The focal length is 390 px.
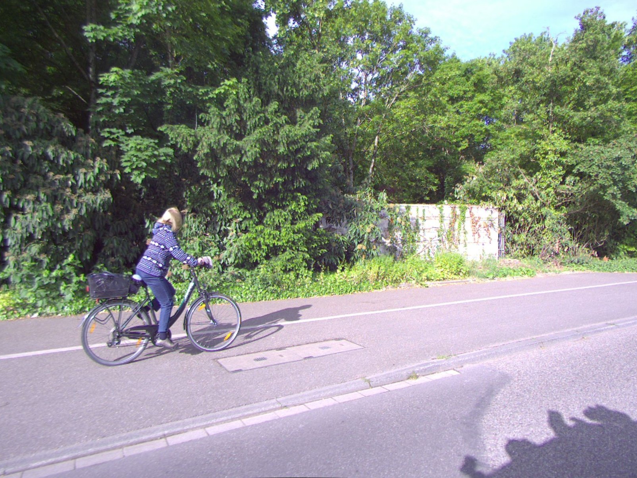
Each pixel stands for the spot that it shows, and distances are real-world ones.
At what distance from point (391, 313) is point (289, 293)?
2.31m

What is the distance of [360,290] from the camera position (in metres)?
9.28

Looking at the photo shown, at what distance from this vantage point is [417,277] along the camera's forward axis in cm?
1049

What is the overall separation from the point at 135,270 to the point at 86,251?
4090mm

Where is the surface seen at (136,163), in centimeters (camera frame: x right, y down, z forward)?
(-342, -136, 722)

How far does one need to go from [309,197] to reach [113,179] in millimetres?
4555

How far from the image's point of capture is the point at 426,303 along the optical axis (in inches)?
306

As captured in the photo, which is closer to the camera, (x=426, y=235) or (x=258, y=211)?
(x=258, y=211)

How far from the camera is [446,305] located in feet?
25.3

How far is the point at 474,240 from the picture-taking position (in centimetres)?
1922

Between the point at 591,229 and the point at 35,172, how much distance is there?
2111 cm

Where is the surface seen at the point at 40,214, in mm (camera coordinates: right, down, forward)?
(-4759, -398, 6521)

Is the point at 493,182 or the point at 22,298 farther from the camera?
the point at 493,182

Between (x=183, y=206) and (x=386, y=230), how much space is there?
10124 millimetres

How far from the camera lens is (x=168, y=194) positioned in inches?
384

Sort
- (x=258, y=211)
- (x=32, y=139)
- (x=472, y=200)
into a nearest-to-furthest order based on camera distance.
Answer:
(x=32, y=139) < (x=258, y=211) < (x=472, y=200)

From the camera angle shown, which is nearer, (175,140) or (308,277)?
(175,140)

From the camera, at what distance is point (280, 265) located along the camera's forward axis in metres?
8.90

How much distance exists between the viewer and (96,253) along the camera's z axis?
9903mm

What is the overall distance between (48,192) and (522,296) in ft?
31.9

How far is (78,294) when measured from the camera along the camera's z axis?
3.93 metres

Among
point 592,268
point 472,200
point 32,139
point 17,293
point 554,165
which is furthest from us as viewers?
point 472,200

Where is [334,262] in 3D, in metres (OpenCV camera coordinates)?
(0.45, 0.67, 11.45)
